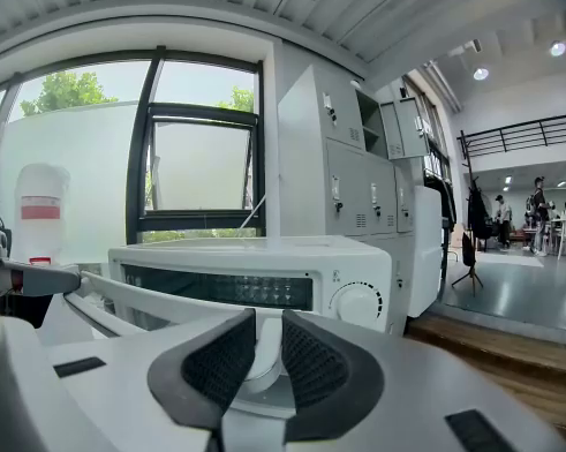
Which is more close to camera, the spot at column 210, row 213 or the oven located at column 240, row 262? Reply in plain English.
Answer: In this photo, of the spot at column 210, row 213 and the oven located at column 240, row 262, the one closer to the camera is the oven located at column 240, row 262.
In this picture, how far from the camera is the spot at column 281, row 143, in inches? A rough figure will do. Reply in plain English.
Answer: The range from the camera to the spot at column 281, row 143 is 41 in.
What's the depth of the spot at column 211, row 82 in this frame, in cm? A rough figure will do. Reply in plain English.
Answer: The spot at column 211, row 82 appears at a camera distance of 119 cm.
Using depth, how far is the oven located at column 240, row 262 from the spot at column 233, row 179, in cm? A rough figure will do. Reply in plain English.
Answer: The segment joining the oven located at column 240, row 262 and the spot at column 233, row 179 has a length of 129 cm.
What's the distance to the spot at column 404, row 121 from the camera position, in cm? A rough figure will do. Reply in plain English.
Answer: The range from the camera to the spot at column 404, row 121 is 89 cm.
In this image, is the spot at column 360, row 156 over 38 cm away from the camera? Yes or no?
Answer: Yes.
